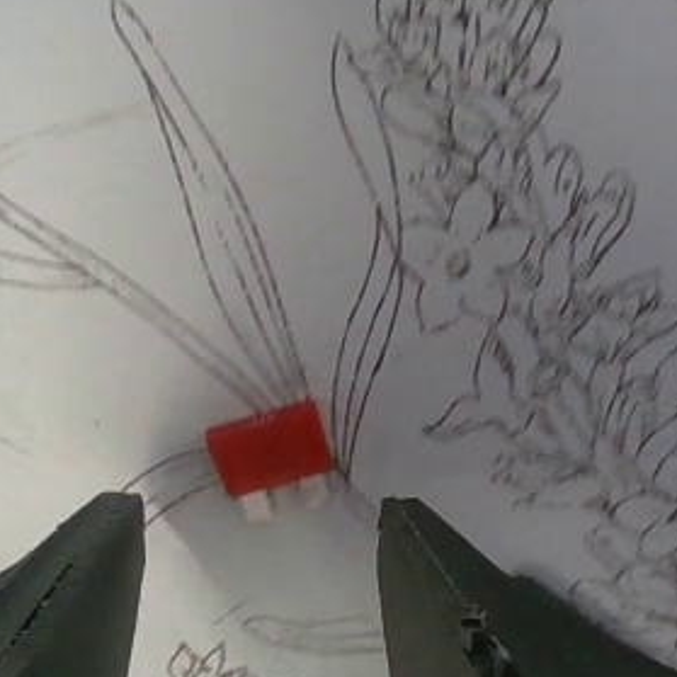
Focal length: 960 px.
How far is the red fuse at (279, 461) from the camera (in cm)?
16.4
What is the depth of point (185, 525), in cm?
16.4
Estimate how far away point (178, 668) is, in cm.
17.4
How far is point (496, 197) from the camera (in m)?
0.15
